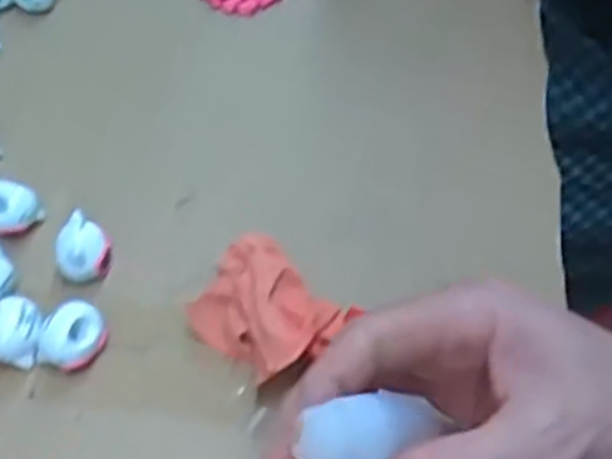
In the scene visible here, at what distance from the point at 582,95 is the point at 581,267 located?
162 millimetres

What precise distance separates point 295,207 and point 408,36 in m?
0.147

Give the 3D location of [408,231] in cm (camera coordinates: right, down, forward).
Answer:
(7.2, 0.1, 59.2)

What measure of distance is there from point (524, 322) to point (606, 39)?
39.7 centimetres

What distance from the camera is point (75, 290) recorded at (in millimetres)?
356

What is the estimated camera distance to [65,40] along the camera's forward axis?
0.546 metres

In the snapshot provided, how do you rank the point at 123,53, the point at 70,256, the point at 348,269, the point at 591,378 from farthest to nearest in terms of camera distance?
1. the point at 348,269
2. the point at 123,53
3. the point at 70,256
4. the point at 591,378

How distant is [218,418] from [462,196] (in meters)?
0.307

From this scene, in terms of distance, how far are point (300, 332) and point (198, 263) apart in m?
0.313

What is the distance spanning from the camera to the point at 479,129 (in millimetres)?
540

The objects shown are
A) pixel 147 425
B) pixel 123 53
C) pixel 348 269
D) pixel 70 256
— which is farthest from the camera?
pixel 348 269

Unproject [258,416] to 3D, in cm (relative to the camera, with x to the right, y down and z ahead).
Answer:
(-1.8, 7.0, 31.5)

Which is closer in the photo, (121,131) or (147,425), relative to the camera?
(147,425)

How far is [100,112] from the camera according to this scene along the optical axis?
0.571 meters

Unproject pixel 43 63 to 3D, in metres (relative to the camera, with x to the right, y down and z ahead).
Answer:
(-0.172, -0.109, 0.554)

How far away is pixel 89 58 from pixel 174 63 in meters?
0.056

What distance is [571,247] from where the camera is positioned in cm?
67.3

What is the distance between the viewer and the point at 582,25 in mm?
588

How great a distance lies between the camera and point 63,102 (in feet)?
1.863

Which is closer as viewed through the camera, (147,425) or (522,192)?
(147,425)

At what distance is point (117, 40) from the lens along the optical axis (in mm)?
544

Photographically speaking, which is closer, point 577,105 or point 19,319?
point 19,319

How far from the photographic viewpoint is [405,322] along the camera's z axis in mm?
253
